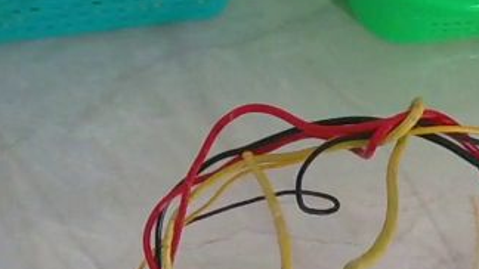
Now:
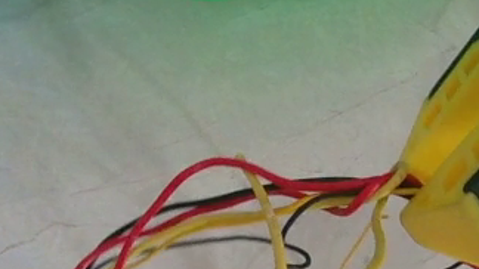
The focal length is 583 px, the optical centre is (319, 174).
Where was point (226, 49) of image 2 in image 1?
[411, 90]
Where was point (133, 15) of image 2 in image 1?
[333, 52]
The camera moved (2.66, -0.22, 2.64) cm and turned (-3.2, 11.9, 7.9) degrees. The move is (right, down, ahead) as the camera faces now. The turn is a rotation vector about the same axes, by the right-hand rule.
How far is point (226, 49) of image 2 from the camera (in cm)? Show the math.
In image 1: (411, 90)
Lens distortion: small
With the camera's turn undone = (411, 90) rotated by (3.2, -11.9, -7.9) degrees = (275, 54)
Disparity in x = 275 − 226 = 49 px
Pixels from centre = 275 − 319 = -44 px
Depth = (focal length × move right − pixels from centre × move ahead) ÷ disparity = (583 × 2.66 − (-44) × 2.64) ÷ 49 = (1550.78 − (-116.16)) ÷ 49 = 1666.94 ÷ 49 = 34.0 cm
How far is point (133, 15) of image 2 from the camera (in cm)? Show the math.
In image 1: (333, 52)
Lens distortion: small
With the camera's turn undone = (333, 52) rotated by (3.2, -11.9, -7.9) degrees = (190, 22)
Disparity in x = 190 − 133 = 57 px
Pixels from centre = 190 − 319 = -129 px
Depth = (focal length × move right − pixels from centre × move ahead) ÷ disparity = (583 × 2.66 − (-129) × 2.64) ÷ 57 = (1550.78 − (-340.56)) ÷ 57 = 1891.34 ÷ 57 = 33.2 cm
